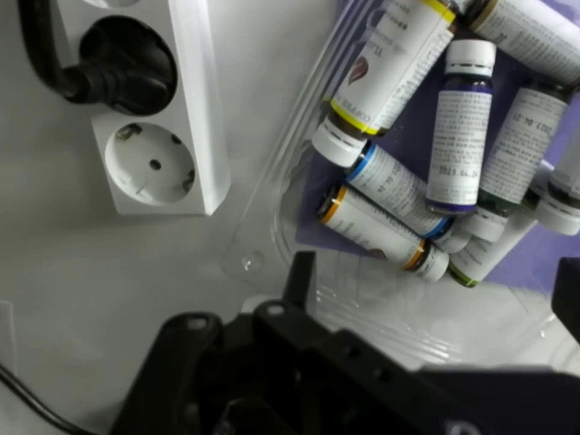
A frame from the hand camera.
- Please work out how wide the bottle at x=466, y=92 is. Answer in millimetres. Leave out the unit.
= 23
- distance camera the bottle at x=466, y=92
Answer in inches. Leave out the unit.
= 7.6
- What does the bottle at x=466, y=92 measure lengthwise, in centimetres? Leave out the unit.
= 7.7
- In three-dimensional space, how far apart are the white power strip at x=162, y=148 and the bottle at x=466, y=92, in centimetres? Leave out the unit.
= 14.7
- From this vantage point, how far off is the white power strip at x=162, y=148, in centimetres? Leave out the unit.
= 21.9
